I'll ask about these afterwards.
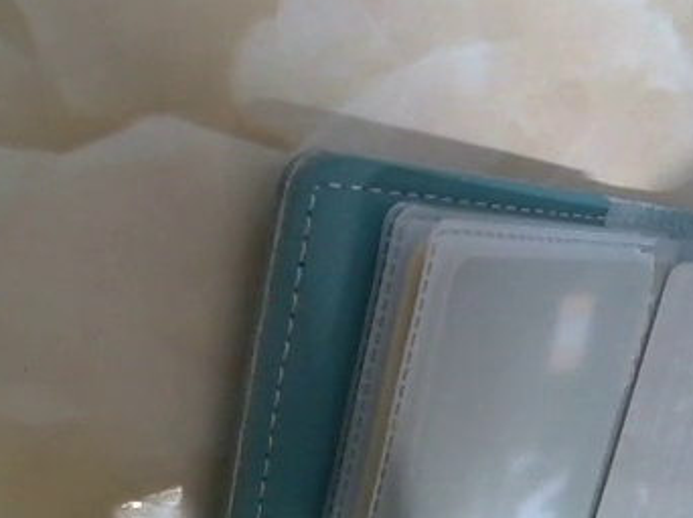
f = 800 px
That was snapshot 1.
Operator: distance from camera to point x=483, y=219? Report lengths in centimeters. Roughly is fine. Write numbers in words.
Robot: Ten centimetres
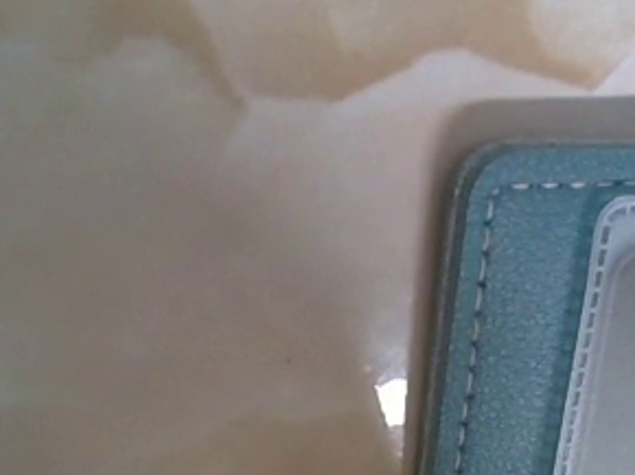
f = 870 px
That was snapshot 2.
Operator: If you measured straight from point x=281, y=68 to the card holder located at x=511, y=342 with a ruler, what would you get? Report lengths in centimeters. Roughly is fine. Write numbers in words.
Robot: Three centimetres
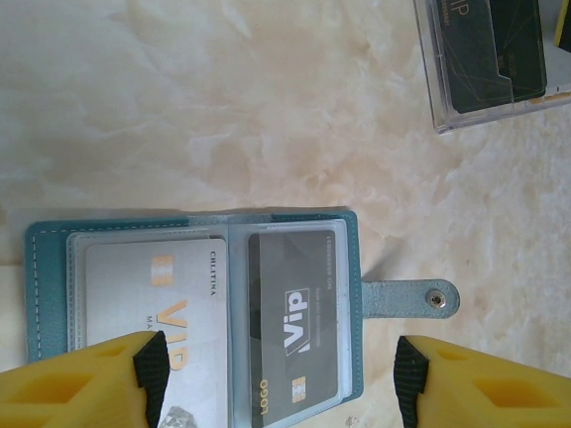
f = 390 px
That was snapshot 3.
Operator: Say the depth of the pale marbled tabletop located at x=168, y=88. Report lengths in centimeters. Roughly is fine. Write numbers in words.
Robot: Sixteen centimetres
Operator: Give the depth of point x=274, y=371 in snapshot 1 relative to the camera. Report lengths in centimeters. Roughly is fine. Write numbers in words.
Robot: Nine centimetres
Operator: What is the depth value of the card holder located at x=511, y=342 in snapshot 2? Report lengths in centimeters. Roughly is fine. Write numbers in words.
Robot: Eight centimetres
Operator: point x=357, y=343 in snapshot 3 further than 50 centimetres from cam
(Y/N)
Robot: N
